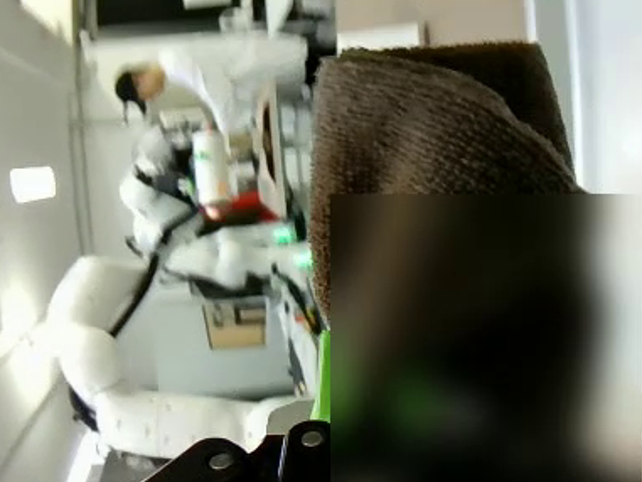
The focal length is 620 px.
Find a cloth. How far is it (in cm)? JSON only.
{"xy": [432, 125], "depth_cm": 13.5}
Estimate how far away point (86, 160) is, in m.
5.848
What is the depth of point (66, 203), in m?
5.232
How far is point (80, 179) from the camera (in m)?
5.807
